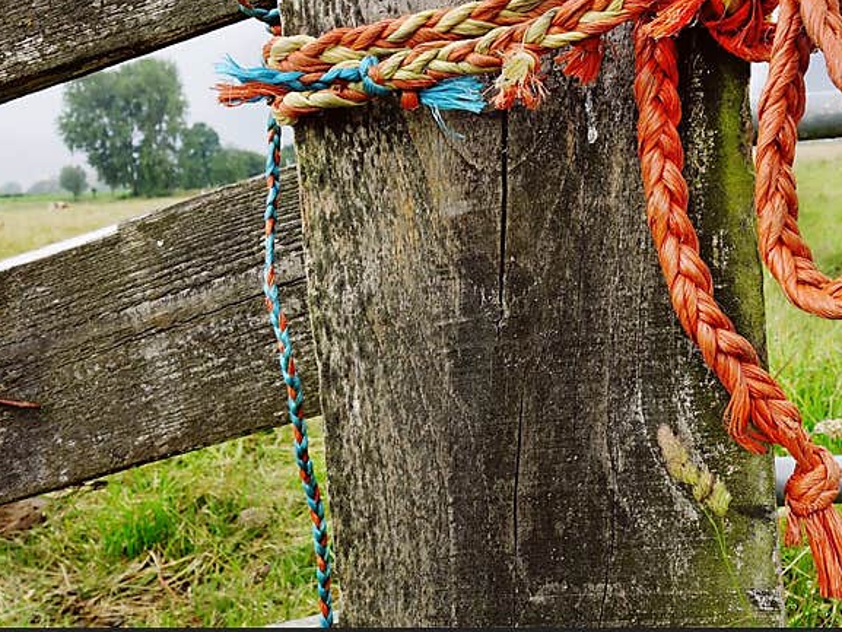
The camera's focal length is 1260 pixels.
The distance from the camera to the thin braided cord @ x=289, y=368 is 58.7 centimeters.
